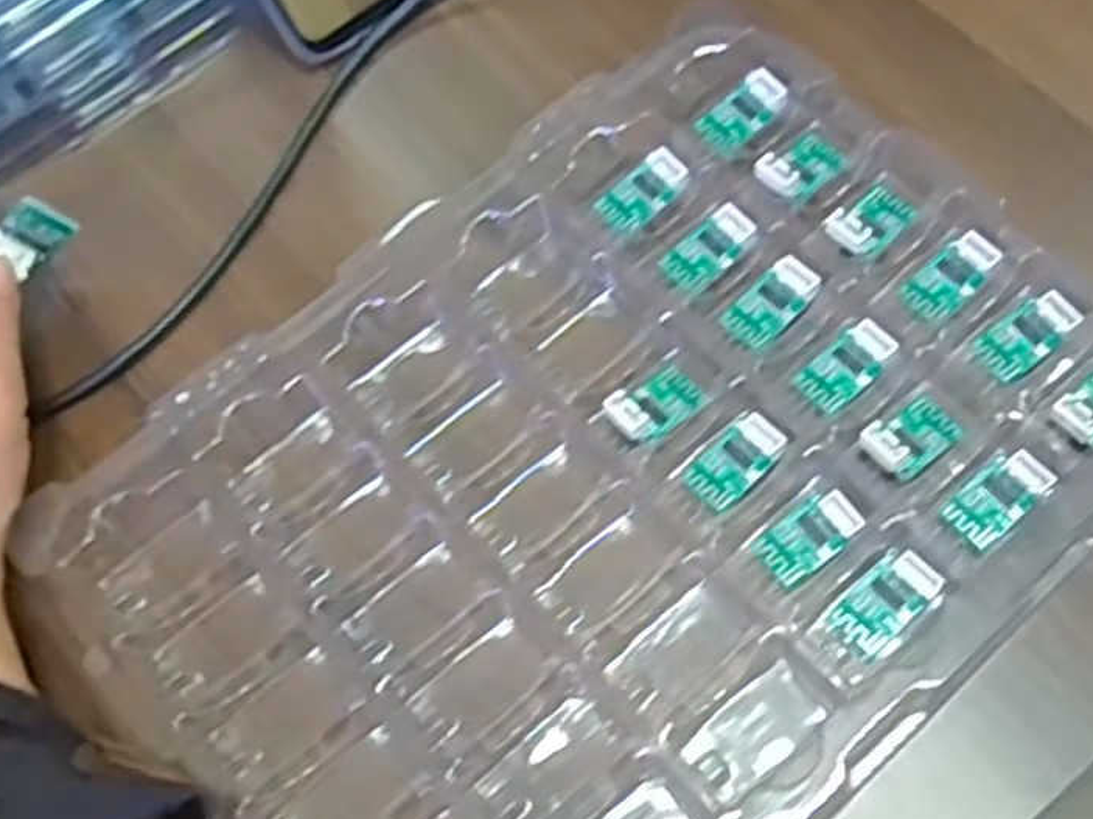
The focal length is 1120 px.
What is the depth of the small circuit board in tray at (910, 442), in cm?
31.8
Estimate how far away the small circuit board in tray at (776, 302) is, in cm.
33.7
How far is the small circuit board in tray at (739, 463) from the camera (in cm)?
31.9
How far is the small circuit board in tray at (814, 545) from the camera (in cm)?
30.6
